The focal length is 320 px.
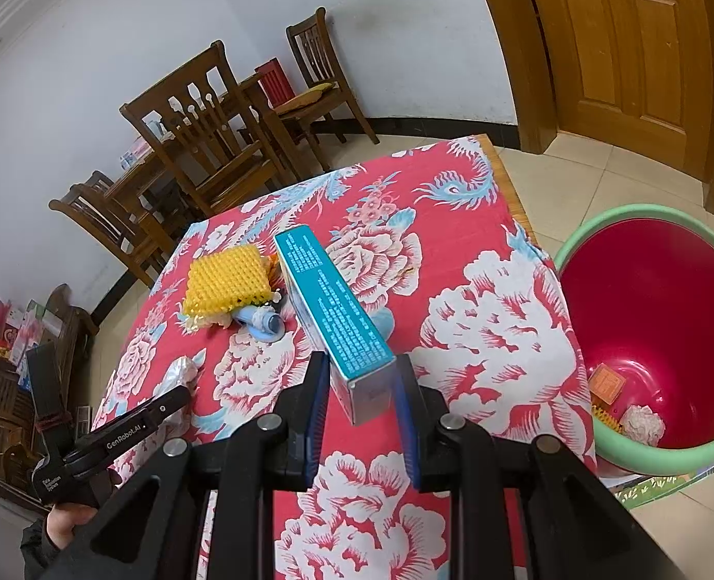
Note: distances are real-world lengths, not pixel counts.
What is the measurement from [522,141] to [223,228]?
1.289 meters

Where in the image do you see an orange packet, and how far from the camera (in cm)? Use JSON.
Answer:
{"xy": [606, 383], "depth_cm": 30.9}

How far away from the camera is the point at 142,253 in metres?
1.293

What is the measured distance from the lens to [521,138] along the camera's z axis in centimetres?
114.6

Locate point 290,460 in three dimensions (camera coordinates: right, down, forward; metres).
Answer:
(-0.017, 0.042, 0.069)

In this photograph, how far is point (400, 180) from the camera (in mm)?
369

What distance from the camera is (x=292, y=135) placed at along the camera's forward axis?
154.5cm

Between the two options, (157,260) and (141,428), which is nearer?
(141,428)

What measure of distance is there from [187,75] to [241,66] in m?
1.748

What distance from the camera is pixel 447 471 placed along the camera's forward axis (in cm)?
6.5

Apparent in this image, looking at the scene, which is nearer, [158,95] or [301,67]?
[158,95]

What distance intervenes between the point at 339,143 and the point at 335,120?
0.191 m

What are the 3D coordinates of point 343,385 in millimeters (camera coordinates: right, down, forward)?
(-5, 36, 117)

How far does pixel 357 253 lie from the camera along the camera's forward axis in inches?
12.18

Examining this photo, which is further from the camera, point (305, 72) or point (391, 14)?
point (305, 72)

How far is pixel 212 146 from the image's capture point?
98.3 cm

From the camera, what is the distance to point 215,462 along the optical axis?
0.216 feet

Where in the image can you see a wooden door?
[621,43]

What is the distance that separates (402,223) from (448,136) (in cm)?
146.2

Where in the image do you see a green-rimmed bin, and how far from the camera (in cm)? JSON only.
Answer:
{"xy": [575, 249], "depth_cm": 24.2}
